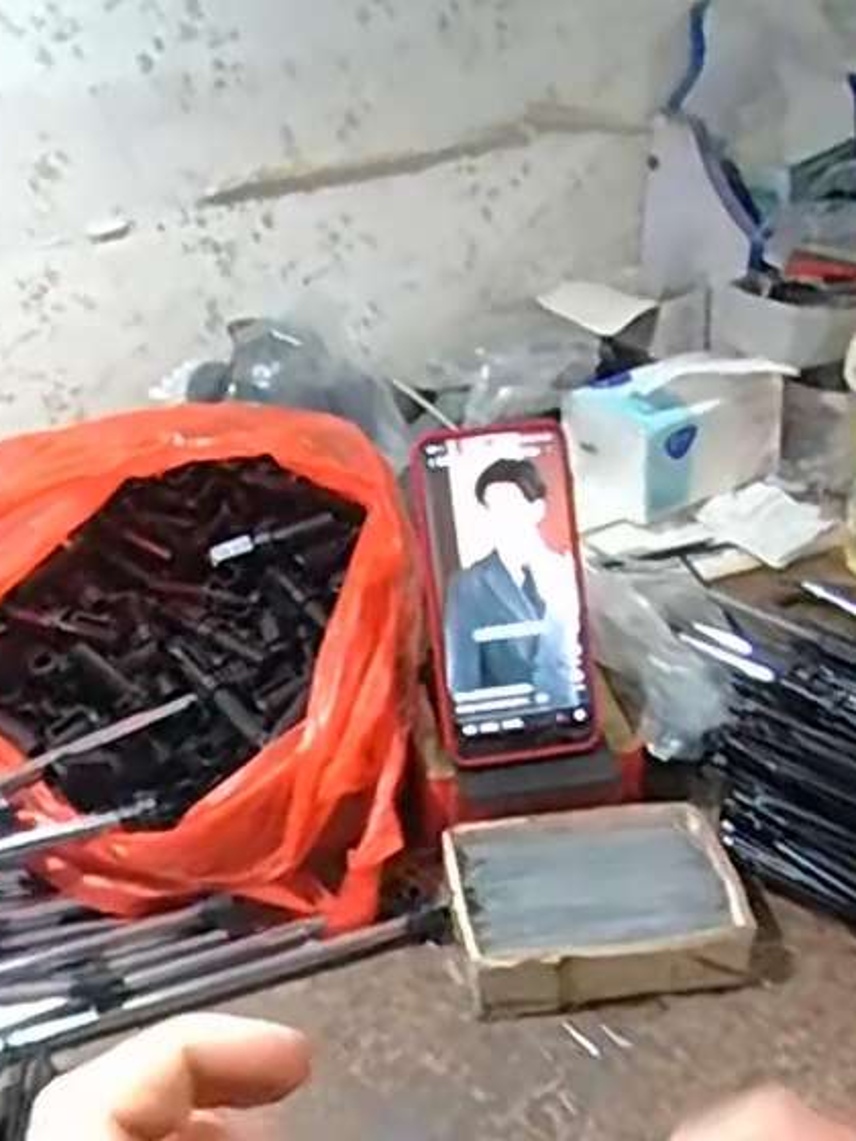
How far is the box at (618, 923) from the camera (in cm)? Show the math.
Edge pixels: (454, 928), (746, 888)
Physical size ≈ 13.8 cm
Size in the image = √((746 - 454)² + (928 - 888)²) = 295 px
Focal length ≈ 1160 px
Depth = focal length · physical size / size in the image = 1160 · 13.8 / 295 = 54.3 cm
